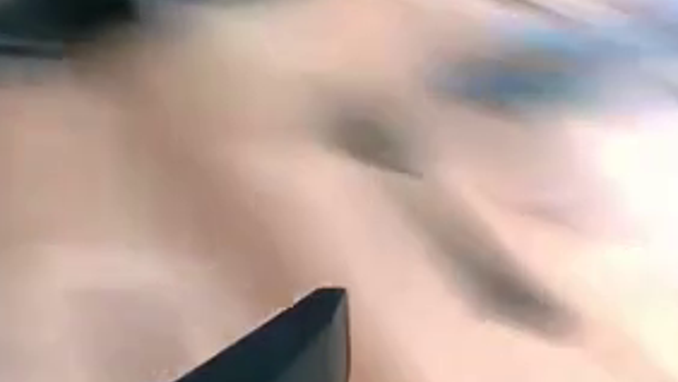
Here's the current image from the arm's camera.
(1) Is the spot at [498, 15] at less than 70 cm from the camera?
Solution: yes
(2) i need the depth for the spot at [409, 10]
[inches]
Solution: 18.8
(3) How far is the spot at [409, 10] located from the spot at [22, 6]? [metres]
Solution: 0.239
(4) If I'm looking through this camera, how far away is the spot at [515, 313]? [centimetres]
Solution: 29.0
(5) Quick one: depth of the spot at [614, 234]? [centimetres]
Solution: 31.2
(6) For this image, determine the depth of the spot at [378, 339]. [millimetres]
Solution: 293
